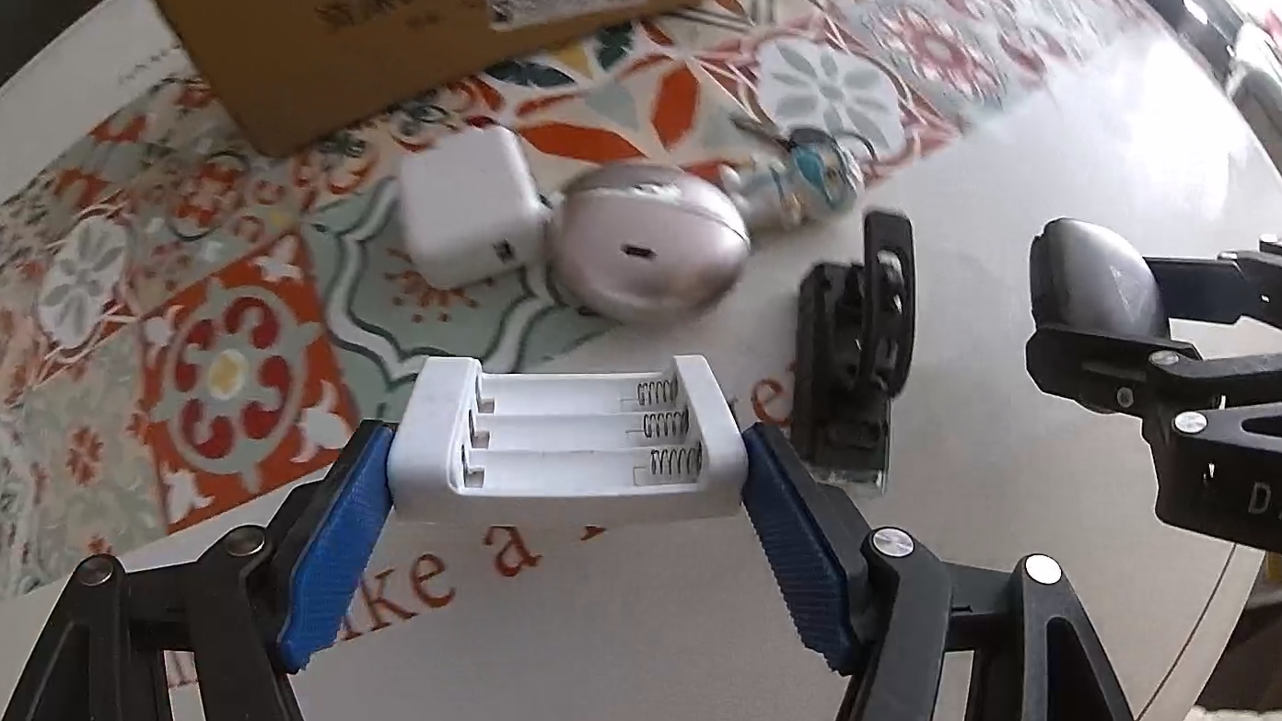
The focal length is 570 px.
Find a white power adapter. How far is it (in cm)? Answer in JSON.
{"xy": [473, 210], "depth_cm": 17.2}
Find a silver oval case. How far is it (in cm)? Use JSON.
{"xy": [648, 258], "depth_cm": 15.9}
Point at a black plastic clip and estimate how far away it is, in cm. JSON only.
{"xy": [850, 357], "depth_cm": 13.7}
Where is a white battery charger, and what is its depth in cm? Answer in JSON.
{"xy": [568, 442], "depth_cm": 12.2}
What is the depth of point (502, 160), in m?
0.179
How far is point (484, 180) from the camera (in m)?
0.176
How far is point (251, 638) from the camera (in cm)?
5.0
